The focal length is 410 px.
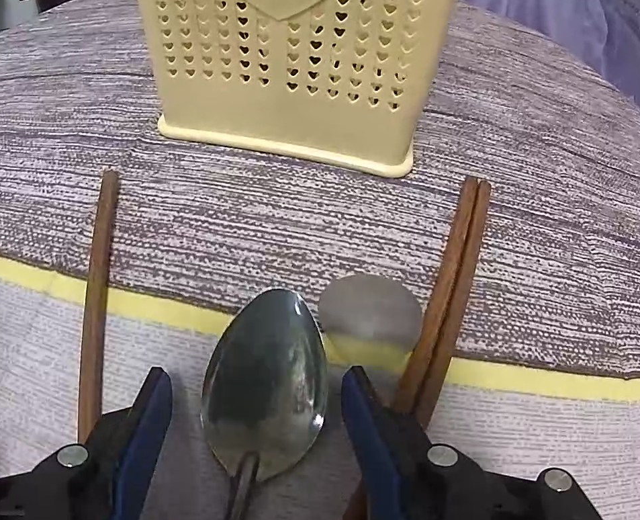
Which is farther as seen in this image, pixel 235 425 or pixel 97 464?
pixel 235 425

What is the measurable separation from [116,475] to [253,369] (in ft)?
0.170

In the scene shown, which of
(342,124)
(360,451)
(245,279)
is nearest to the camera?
(360,451)

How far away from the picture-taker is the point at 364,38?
0.146 metres

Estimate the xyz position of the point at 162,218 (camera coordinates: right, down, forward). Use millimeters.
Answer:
(-65, -18, 163)

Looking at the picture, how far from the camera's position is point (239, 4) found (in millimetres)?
140

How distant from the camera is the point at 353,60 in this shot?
0.153 m

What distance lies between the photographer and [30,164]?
0.580 ft

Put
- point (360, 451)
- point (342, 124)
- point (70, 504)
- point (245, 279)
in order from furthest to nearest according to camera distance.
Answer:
point (342, 124), point (245, 279), point (360, 451), point (70, 504)

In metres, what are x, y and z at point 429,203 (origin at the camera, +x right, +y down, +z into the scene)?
(0.051, -0.026, 0.186)

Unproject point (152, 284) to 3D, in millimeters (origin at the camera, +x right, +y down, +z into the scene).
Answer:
(-61, 9, 143)

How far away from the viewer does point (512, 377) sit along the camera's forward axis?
0.447ft

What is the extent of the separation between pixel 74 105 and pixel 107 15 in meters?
0.193

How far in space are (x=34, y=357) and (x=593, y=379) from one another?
0.216m

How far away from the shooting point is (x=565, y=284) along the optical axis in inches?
6.57

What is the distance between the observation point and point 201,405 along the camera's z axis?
0.366 feet

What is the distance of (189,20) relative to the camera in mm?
147

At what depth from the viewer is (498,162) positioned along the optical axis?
8.56 inches

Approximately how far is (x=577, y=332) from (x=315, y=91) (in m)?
0.153

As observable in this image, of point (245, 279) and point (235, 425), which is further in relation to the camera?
point (245, 279)

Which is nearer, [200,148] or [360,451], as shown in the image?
[360,451]

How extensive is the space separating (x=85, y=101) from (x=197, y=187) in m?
0.121

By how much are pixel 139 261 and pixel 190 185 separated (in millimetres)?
45
